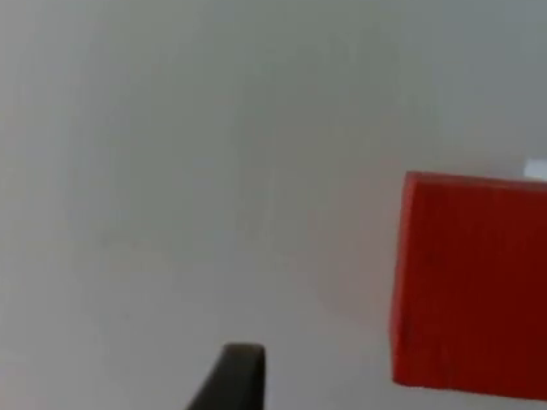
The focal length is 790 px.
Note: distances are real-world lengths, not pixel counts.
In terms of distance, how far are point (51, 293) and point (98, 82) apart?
7.0 centimetres

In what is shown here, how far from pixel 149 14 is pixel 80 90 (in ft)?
0.108

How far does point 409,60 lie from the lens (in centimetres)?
24.1

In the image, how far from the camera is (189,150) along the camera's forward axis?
25.2 cm

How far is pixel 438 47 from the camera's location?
239 mm

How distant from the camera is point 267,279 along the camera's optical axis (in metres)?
0.249

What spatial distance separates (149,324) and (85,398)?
32 millimetres

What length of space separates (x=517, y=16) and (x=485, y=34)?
11 millimetres

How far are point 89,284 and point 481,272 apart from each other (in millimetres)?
130

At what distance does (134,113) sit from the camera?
0.836ft

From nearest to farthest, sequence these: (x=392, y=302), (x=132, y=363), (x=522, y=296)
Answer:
(x=522, y=296)
(x=392, y=302)
(x=132, y=363)

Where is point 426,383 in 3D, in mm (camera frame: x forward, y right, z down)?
(191, 37, 43)

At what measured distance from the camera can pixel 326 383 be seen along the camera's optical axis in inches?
9.72

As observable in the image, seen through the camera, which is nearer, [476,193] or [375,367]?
[476,193]

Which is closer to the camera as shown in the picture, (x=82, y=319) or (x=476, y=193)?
(x=476, y=193)

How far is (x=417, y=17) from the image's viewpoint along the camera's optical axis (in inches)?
9.46

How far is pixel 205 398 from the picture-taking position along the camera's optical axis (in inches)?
3.89

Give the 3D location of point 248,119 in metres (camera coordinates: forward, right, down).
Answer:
(0.249, -0.008, -0.027)

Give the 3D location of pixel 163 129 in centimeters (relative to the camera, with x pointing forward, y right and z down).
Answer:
(25.3, -3.5, -2.4)

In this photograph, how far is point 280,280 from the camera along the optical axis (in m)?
0.248

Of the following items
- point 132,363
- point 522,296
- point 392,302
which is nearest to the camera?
point 522,296

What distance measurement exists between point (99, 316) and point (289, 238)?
0.067 metres

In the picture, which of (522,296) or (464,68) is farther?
(464,68)
